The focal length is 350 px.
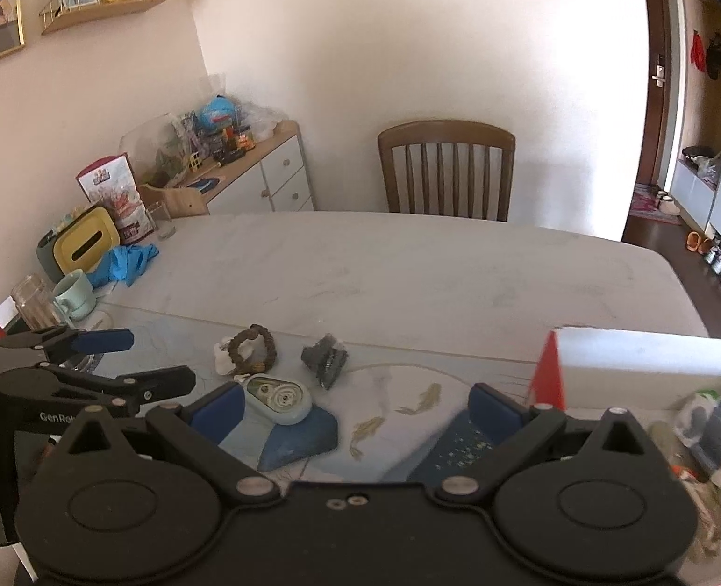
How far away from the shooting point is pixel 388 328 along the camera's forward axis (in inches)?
16.28

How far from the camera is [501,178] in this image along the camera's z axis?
1.049 meters

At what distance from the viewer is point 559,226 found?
1.181 m

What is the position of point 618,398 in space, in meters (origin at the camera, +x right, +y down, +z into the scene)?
(0.255, 0.102, 0.262)

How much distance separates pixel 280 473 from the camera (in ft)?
0.949

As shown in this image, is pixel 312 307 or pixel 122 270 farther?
pixel 122 270

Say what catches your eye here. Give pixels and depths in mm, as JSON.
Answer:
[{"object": "slatted wooden chair", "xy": [445, 168], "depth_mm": 1123}, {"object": "long pale desk", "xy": [412, 276], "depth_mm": 480}, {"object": "open cardboard box", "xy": [646, 355], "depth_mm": 223}, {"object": "mint mug", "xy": [76, 290], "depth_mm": 498}, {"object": "crumpled blue cloth", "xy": [127, 262], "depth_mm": 596}, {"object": "glossy mat", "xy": [389, 407], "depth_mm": 333}]

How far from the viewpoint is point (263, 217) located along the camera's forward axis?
692mm

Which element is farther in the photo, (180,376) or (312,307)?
(312,307)

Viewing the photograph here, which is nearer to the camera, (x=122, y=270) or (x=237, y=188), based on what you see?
(x=122, y=270)

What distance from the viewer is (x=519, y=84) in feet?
2.938

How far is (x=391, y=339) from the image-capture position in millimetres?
399

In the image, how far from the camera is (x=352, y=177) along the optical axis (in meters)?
1.295

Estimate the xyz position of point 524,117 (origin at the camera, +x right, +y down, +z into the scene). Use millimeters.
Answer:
(545, -590, 967)

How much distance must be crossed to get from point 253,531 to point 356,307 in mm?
405

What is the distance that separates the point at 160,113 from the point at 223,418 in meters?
1.249

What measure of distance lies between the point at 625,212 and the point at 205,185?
1.463 meters

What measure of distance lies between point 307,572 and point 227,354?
37.6cm
